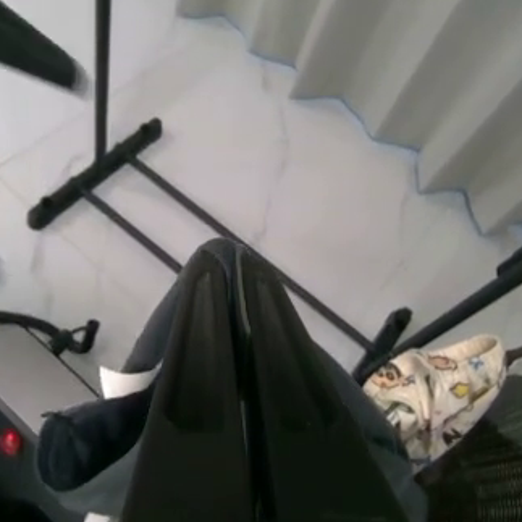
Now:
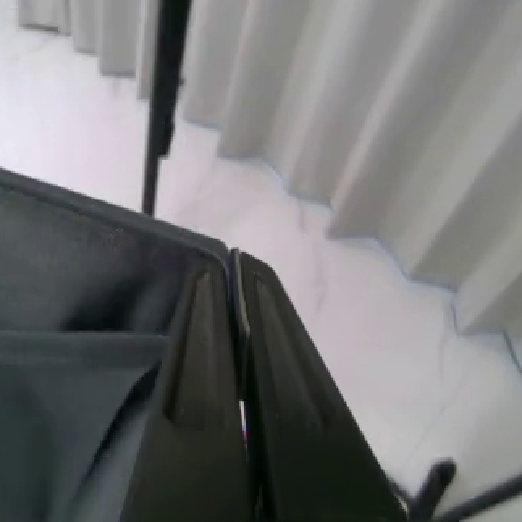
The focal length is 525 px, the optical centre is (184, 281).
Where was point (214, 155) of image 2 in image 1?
[172, 15]
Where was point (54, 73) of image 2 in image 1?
out of view
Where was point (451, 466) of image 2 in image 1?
[407, 313]
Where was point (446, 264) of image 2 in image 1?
[410, 122]
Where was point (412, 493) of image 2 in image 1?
[371, 337]
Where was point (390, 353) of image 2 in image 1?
[352, 212]
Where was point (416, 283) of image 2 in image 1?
[381, 144]
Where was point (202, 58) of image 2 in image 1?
out of view
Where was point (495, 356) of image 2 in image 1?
[453, 213]
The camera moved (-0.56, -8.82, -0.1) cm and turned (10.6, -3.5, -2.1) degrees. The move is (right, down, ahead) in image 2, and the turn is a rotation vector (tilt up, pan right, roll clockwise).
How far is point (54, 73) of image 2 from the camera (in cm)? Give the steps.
Same point in image 1: out of view, so can't triangulate
Depth by eye ≈ 173.8 cm
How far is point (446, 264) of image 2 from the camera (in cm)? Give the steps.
Same point in image 1: (410, 122)
Lens distortion: small
Without the rotation = (410, 122) rotated by (-10.6, 3.5, 2.1) degrees = (444, 229)
Disparity in y = 229 - 264 = -35 px
Pixels from centre = 229 - 281 = -52 px
Depth = (focal length · move down - pixels from centre · move ahead) / disparity = (525 · (-8.82) - (-52) · (-0.1)) / (-35) = (-4630.5 - 5.2) / (-35) = -4635.7 / (-35) = 132.4 cm
